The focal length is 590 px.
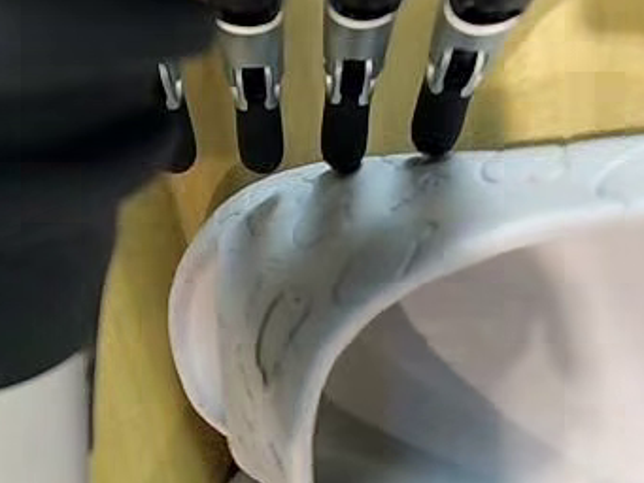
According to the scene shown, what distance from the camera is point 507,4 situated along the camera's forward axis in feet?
0.395

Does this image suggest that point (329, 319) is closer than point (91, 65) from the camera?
No

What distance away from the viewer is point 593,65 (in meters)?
0.160

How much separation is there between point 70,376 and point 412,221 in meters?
0.088

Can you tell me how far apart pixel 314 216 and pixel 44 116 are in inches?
3.83

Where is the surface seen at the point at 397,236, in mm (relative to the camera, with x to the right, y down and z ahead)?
(14, -1, 120)

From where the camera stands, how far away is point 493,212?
129 millimetres

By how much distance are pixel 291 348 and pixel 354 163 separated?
60 millimetres

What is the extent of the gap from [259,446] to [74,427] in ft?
0.232

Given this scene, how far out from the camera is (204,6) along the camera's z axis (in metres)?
0.059

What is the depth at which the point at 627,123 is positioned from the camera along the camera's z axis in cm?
16.2

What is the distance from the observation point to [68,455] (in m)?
0.063

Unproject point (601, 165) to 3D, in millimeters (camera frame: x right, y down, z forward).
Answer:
(57, -15, 135)

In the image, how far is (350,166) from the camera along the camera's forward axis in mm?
163

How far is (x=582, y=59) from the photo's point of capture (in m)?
0.161

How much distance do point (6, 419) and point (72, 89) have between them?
0.033 m

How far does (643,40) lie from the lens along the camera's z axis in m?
0.158

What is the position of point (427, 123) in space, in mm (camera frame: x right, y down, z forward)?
(26, -29, 158)

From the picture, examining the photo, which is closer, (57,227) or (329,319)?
(57,227)
